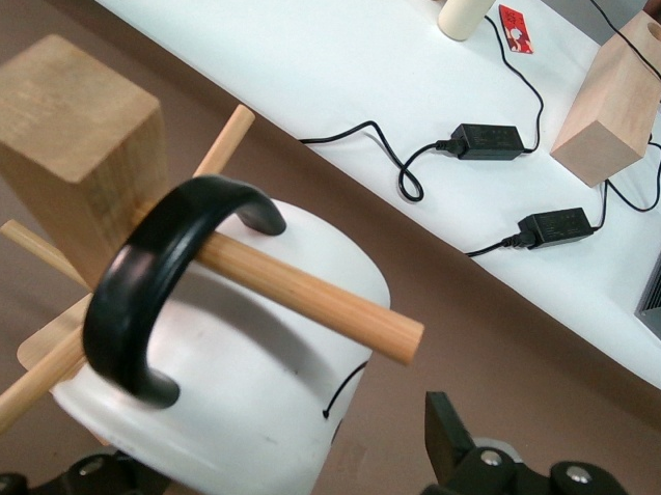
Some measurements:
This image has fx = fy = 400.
- Can you tell how far the spot at [0, 308] is from the camera? In cm, please. Leave out the unit.
= 34.3
- Please report the distance between the lens and the spot at [559, 356]. In cm, please. Leave out the unit.
= 50.5
- Camera distance of the wooden block at pixel [622, 102]? In cm, please. Leave out the unit.
= 62.4
- Estimate the camera's range to the white cup at pixel [249, 391]. In cm, please. Leave out the unit.
= 11.2
- Let me know the depth of the thick wooden post at pixel [72, 144]. In cm, please. Leave out the unit.
= 7.5
- How far back from the lens is the spot at [646, 59]? In cm, please. Leave out the unit.
= 69.0
- How far from the camera would you say the spot at [428, 322] is? In cm, please. Leave out the unit.
= 46.6
- Which is farther away in this picture, the spot at [63, 76] or the spot at [223, 118]?
= spot at [223, 118]
